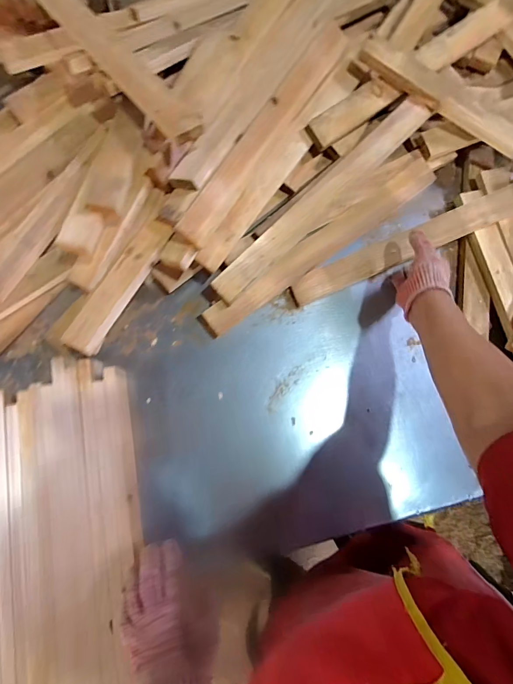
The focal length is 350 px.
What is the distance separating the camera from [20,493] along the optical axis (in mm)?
519

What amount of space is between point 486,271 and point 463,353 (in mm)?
342

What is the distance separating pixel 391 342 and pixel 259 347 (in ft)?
0.80

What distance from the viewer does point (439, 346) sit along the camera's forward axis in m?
0.44

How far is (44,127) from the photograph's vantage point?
664mm

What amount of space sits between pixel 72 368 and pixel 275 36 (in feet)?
2.17

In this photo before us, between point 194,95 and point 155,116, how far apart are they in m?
0.08

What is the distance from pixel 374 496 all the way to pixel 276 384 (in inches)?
9.71

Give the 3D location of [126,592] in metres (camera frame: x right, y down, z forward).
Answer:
(-0.161, 0.311, 0.434)

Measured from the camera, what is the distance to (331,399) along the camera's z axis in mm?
614

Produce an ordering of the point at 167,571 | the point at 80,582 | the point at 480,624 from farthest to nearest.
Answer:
the point at 80,582 → the point at 167,571 → the point at 480,624

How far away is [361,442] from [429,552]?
7.43 inches

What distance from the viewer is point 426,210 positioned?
0.71 m

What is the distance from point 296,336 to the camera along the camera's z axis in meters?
0.64

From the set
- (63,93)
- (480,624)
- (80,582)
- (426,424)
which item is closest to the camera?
(480,624)

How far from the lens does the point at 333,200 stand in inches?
24.22

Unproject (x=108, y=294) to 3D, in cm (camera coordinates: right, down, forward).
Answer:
(-22.5, -7.3, 52.9)

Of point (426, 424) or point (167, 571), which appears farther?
point (426, 424)

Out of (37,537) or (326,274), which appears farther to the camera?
(326,274)

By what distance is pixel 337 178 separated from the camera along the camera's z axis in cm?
61.3

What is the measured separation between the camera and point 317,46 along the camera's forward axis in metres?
0.63

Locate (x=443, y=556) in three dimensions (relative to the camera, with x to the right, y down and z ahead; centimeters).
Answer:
(28.2, 32.3, 52.6)

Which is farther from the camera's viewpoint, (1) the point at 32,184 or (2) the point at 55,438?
(1) the point at 32,184
